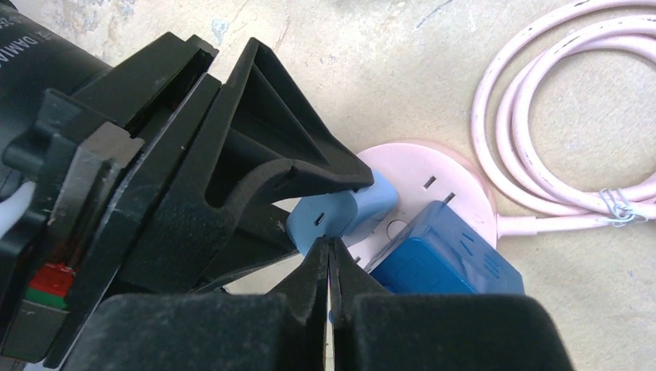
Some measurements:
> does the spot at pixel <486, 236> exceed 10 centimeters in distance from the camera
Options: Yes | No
Yes
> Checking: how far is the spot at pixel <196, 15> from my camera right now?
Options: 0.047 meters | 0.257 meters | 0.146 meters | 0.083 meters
0.257 meters
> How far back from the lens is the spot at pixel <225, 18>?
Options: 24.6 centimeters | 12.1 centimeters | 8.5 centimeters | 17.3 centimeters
24.6 centimeters
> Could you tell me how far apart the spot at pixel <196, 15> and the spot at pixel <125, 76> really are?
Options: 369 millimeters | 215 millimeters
215 millimeters
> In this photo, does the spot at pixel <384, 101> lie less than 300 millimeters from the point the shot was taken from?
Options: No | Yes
Yes
